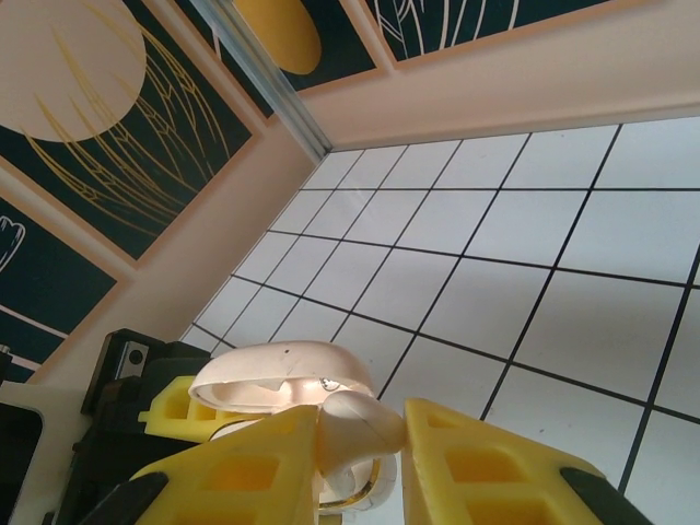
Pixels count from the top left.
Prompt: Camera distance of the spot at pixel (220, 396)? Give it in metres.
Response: 0.125

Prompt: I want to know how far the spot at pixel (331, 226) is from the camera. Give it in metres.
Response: 0.651

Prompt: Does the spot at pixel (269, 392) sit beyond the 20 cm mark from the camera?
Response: no

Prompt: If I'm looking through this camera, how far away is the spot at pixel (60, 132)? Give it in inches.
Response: 24.1

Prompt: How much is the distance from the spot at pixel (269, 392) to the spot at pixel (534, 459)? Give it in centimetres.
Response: 7.9

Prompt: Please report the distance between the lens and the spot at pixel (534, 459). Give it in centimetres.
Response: 6.5

